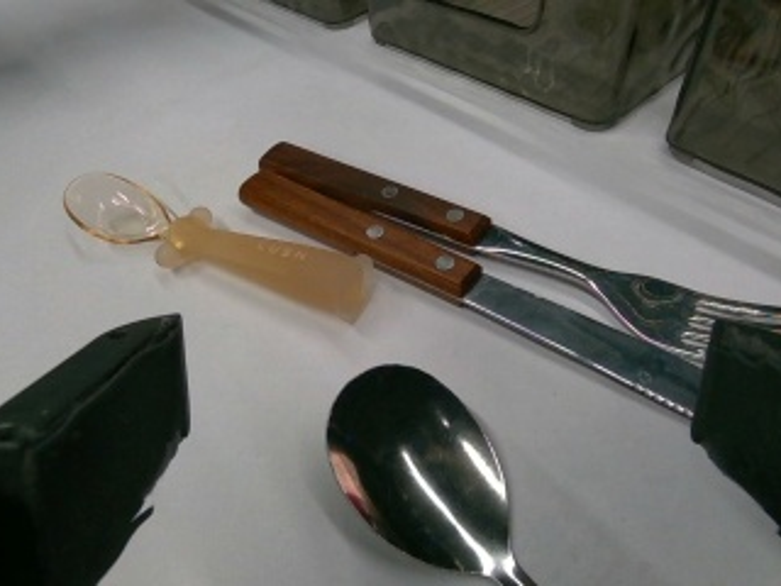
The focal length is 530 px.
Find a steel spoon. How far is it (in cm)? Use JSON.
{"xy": [416, 470], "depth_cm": 11.7}
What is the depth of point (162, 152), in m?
0.242
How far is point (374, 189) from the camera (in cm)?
18.7
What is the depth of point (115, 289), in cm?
18.7
